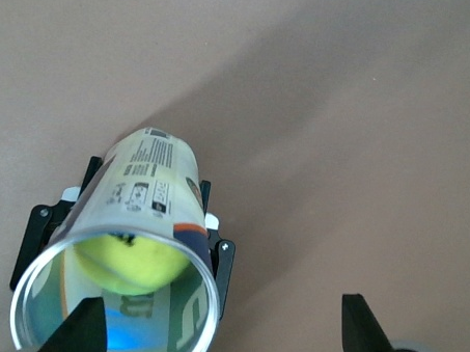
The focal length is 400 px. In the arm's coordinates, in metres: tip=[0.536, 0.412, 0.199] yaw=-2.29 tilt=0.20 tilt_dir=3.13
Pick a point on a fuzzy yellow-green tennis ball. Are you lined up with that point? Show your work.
Fuzzy yellow-green tennis ball: at (128, 264)
Where the gripper would land: (225, 302)
Error right in the image ≈ -0.044 m
Error up in the image ≈ 0.000 m
Image right, in the arm's axes = (cos(yaw), sin(yaw)) = (cos(-2.29), sin(-2.29)) = (-0.659, -0.752)
Image up, in the arm's axes = (-sin(yaw), cos(yaw)) = (0.752, -0.659)
Move = error right * image right + error up * image up = -0.044 * (-0.659, -0.752) + 0.000 * (0.752, -0.659) = (0.029, 0.033) m
New position = tip + move = (0.536, 0.412) + (0.029, 0.033) = (0.565, 0.445) m
Length of the move = sqrt(0.029^2 + 0.033^2) = 0.044 m
Lined up (within 0.02 m)? 0.044 >= 0.02, so no
